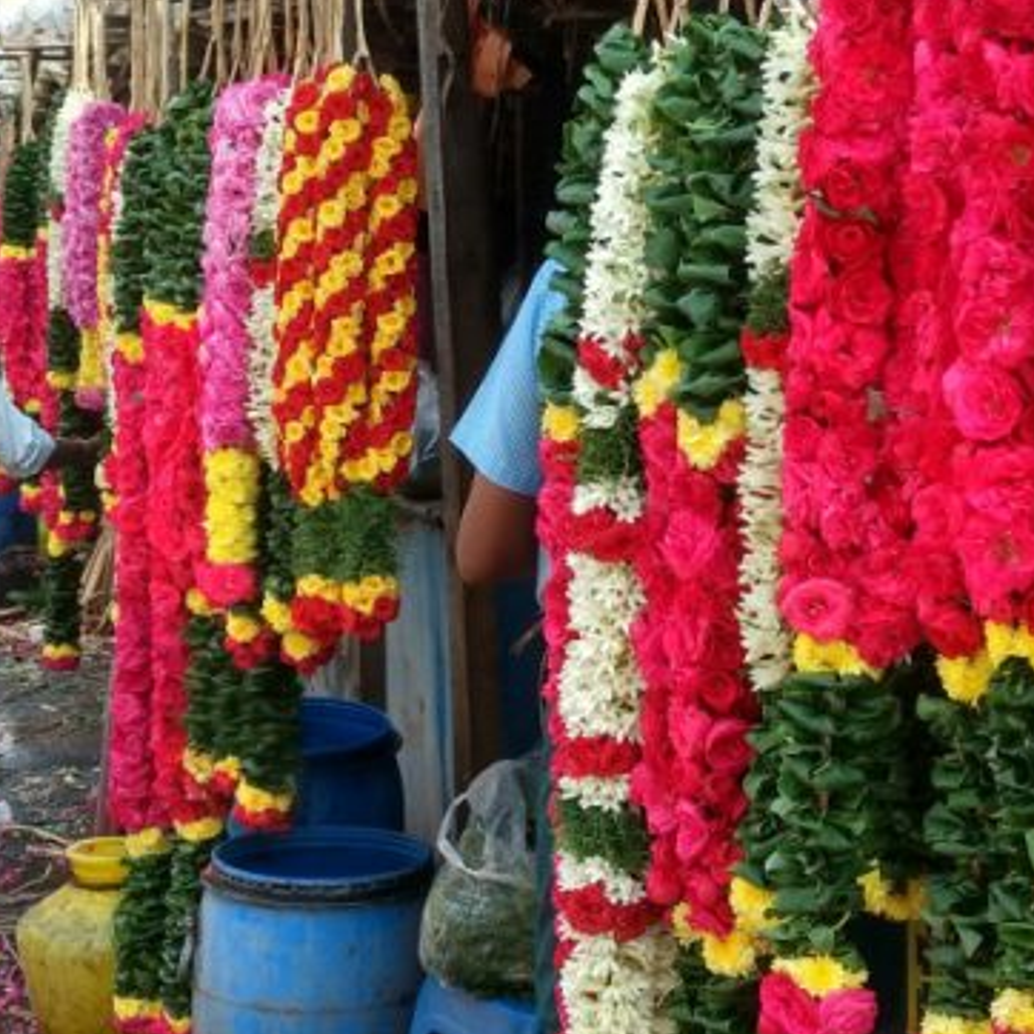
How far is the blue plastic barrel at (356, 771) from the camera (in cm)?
493.8
